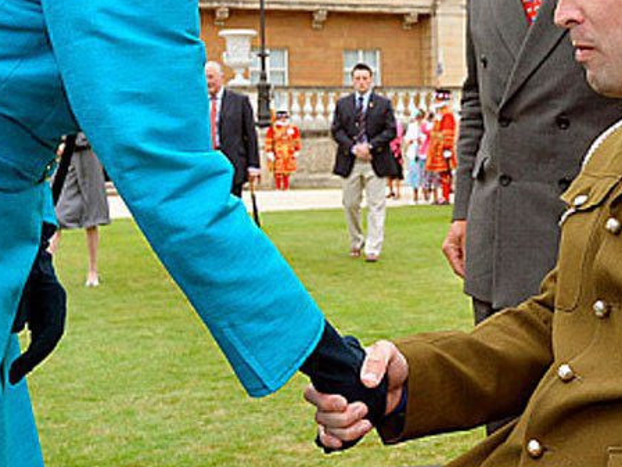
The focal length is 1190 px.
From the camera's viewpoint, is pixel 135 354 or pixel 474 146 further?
pixel 135 354

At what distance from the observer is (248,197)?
2300cm

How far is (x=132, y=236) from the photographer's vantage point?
631 inches

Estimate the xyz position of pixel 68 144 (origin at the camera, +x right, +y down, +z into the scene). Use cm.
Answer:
(-45, -17, 229)

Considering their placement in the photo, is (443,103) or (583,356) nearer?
(583,356)

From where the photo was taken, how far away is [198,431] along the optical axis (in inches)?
234

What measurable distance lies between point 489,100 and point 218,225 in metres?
1.96

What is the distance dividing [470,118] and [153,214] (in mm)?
2574

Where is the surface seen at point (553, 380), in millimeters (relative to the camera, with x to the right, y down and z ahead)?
(438, 267, 2132)

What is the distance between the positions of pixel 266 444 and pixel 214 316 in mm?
3789

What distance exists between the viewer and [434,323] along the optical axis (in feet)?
28.2

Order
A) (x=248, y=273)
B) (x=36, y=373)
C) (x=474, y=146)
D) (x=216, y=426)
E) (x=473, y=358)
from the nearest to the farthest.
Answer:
1. (x=248, y=273)
2. (x=473, y=358)
3. (x=474, y=146)
4. (x=216, y=426)
5. (x=36, y=373)

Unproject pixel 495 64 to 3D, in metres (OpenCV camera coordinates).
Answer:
(0.58, -0.53, 3.69)

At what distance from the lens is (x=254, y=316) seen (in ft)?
6.47

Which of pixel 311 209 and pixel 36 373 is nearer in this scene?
pixel 36 373

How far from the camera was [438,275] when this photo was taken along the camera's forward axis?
11429 mm

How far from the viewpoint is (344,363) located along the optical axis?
215cm

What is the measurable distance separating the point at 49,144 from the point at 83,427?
164 inches

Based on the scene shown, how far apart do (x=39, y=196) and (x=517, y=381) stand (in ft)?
3.30

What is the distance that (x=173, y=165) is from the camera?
75.3 inches

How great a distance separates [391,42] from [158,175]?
36169 mm

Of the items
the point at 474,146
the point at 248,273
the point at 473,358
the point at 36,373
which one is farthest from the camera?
the point at 36,373

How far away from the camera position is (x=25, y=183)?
2.12m
